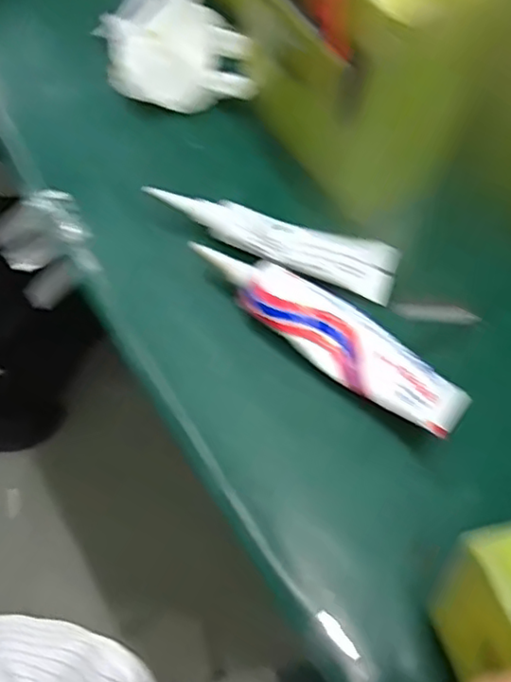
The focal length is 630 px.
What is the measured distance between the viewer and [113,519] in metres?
1.14

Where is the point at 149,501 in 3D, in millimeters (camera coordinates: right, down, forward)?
(-192, 296, 1155)

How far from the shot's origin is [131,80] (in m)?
0.46

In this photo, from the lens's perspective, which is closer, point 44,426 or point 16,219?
point 16,219

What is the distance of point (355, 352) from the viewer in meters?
0.35

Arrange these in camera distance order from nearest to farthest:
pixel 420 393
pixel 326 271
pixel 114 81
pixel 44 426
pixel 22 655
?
pixel 22 655, pixel 420 393, pixel 326 271, pixel 114 81, pixel 44 426

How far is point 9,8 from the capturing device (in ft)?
1.74

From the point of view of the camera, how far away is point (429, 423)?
328 millimetres

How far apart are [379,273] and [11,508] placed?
3.027ft

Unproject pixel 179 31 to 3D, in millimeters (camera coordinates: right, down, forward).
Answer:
(-54, -221, 460)

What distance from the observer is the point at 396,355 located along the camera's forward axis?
346 mm

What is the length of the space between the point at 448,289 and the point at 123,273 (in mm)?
211

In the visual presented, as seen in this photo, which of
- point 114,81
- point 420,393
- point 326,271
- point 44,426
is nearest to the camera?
point 420,393

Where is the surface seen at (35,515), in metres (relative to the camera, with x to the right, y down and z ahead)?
(-0.383, 0.307, 1.109)

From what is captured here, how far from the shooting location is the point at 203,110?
1.569 feet

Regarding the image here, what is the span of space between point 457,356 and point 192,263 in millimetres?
179

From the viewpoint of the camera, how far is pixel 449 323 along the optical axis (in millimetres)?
395

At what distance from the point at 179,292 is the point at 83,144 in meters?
0.15

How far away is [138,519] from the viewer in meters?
1.15

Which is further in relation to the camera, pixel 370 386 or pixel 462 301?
pixel 462 301

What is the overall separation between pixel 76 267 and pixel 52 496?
0.82 m

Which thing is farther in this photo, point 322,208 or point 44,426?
point 44,426

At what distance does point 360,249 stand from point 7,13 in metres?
0.36
